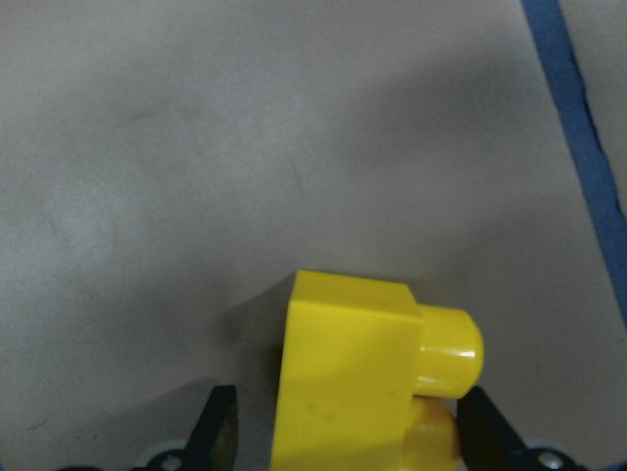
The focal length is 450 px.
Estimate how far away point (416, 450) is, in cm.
13.6
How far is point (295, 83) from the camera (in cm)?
14.1
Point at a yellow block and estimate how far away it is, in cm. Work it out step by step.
Location: (364, 348)
Opposite edges: (281, 369), (467, 390)
Size in pixels = √((467 − 281)² + (390 − 369)²) = 187 px
Actual size ≈ 5.5 cm
Depth = focal length × actual size / size in pixels = 450 × 5.5 / 187 = 13.2 cm
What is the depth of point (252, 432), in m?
0.168
